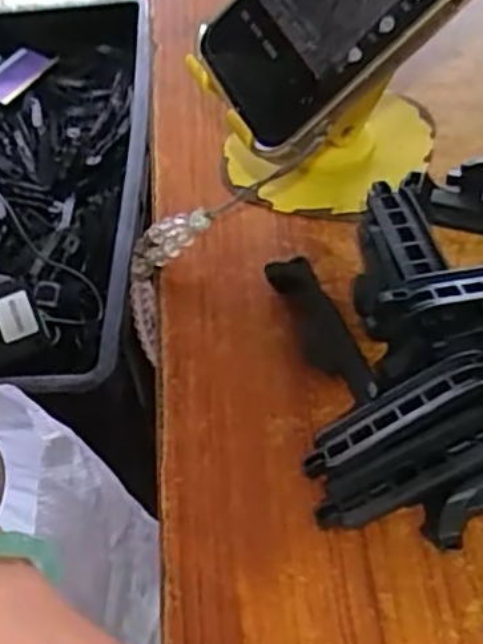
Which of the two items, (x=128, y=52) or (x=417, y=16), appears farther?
(x=128, y=52)

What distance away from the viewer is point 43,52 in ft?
3.298

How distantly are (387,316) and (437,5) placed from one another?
106 mm

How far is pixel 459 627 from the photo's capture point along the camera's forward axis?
23.1cm

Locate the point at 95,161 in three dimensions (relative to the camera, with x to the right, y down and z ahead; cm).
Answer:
(-16.5, -18.1, 87.0)

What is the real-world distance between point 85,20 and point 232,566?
91.3cm

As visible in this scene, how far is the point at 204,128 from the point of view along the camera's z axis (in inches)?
14.65

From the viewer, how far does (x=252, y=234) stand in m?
0.335

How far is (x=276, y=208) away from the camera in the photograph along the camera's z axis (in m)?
0.341

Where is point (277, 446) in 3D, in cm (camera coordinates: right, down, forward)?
(1.2, 4.3, 27.0)

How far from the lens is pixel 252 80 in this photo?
0.306m

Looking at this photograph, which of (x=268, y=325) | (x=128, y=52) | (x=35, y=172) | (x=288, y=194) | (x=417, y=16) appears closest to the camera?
(x=417, y=16)

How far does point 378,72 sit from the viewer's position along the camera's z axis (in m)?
0.280

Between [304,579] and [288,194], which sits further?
[288,194]

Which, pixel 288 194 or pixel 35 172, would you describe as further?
pixel 35 172

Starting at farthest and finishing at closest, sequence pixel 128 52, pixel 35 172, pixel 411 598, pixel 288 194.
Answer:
pixel 128 52 → pixel 35 172 → pixel 288 194 → pixel 411 598

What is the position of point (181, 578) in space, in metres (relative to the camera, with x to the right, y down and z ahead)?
(-0.019, 0.080, 0.243)

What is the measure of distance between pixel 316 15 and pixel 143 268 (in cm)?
12.0

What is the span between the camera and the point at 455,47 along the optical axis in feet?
1.308

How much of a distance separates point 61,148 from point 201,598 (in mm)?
744

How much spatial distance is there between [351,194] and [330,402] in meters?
0.103

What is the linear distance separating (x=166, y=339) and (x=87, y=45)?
2.641ft

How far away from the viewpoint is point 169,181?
35.3 cm
